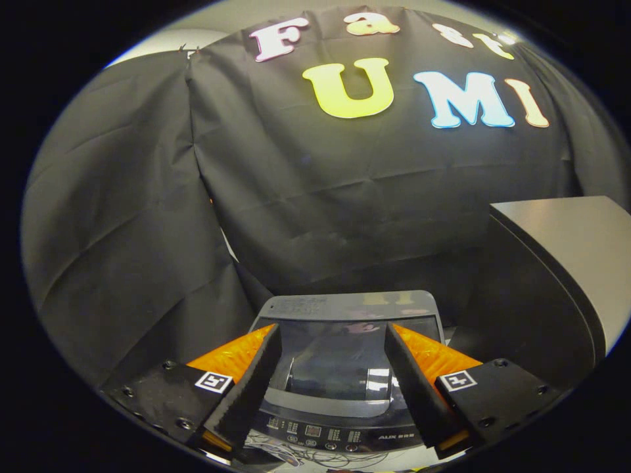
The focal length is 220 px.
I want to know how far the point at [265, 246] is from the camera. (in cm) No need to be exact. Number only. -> 84
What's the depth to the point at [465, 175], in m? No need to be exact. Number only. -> 0.63
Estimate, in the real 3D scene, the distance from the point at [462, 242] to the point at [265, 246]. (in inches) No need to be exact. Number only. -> 32
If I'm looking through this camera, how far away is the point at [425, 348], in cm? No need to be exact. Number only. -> 9
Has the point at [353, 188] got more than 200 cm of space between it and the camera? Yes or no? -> No
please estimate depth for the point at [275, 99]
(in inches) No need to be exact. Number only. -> 25
